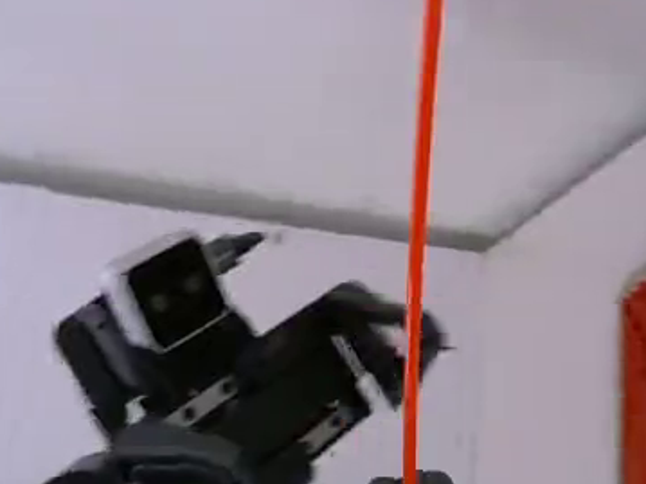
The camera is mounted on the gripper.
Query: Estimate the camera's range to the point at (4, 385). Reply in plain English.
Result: Seen from the camera, the point at (4, 385) lies at a depth of 897mm.
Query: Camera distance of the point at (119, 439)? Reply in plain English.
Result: The distance between the lens and the point at (119, 439) is 282mm.
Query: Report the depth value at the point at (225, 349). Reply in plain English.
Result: From the viewpoint of this photo, the point at (225, 349) is 338mm away.
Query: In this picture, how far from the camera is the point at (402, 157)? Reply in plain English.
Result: The depth of the point at (402, 157) is 803mm.
